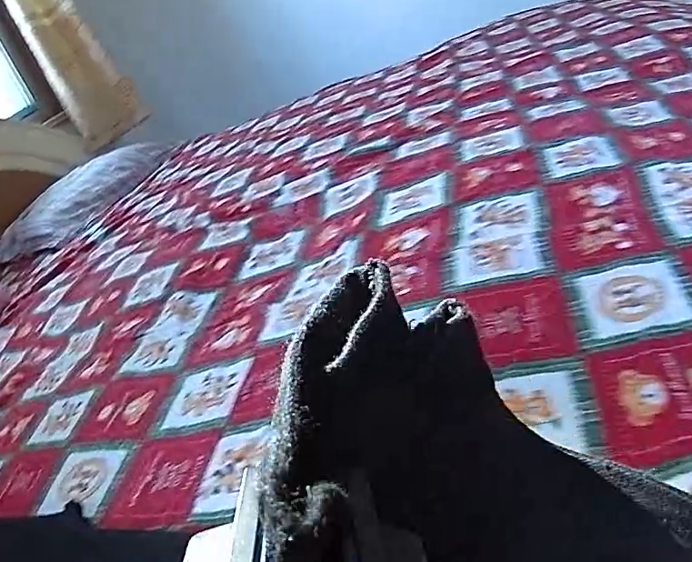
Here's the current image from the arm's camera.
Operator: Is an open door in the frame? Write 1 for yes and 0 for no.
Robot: 0
